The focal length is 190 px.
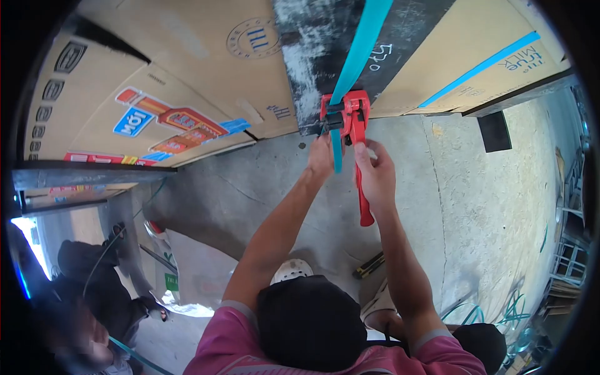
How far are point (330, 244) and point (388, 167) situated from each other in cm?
32.8

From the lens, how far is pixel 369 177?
0.305m

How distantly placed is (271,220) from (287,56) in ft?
0.918

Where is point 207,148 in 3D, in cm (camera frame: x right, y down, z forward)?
(-26.7, -11.9, 47.5)

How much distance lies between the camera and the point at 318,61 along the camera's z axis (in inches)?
6.72

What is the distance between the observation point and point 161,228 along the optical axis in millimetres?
564

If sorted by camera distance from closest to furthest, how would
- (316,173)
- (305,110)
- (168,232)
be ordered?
(305,110), (316,173), (168,232)

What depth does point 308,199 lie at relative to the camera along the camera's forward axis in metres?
0.398

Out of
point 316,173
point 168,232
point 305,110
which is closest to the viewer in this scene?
point 305,110

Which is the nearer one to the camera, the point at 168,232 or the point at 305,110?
the point at 305,110

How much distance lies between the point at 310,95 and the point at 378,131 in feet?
1.201

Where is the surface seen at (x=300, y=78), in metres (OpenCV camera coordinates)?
(-0.004, -0.135, 0.202)

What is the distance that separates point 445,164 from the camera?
0.540m

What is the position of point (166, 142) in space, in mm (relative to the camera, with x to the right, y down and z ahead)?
(-280, -99, 308)

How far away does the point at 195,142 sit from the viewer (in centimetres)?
36.7

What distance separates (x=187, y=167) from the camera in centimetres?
57.3

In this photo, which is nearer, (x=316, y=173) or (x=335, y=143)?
(x=335, y=143)

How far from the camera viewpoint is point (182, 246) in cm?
49.5

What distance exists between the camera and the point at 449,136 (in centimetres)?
53.5

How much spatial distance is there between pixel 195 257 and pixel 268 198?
29.9 centimetres

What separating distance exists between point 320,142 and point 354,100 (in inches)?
5.96

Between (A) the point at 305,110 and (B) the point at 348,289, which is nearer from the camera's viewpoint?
(A) the point at 305,110

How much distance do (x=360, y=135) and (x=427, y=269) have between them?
586 millimetres
